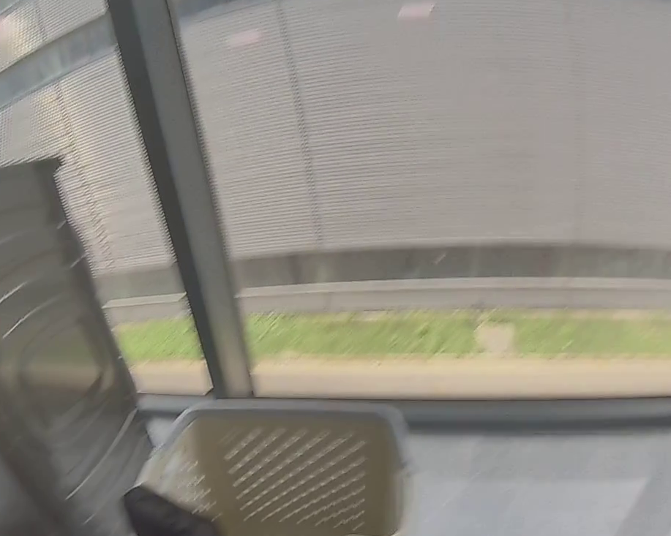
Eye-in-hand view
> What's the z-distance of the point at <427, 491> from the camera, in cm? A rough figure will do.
Around 80 centimetres.
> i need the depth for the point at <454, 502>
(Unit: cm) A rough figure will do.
Around 76 centimetres.
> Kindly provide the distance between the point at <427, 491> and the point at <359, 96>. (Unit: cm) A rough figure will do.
Around 87 centimetres.
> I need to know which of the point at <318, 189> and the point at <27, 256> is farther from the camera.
The point at <318, 189>.
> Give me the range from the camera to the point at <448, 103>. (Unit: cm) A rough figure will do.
Around 79 centimetres.
